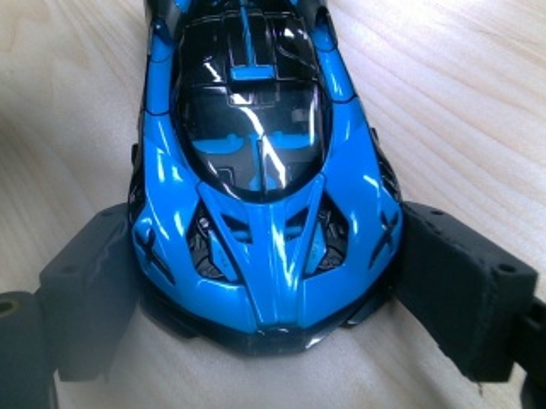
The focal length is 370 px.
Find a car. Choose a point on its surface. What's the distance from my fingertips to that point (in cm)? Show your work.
Where the fingertips would meet: at (262, 225), depth ~ 11.2 cm
Car: at (265, 208), depth ~ 7.6 cm
Ahead = object depth - fingertip depth = 7.6 - 11.2 = -3.6 cm
Right of the fingertips ~ -0.2 cm
Down from the fingertips ~ -0.6 cm
Distance = sqrt(ahead**2 + right**2 + down**2) = sqrt((-3.6)**2 + (-0.2)**2 + (-0.6)**2) = 3.7 cm
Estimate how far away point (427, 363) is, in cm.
9.3
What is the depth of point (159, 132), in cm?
8.4
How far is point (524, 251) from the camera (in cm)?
10.8
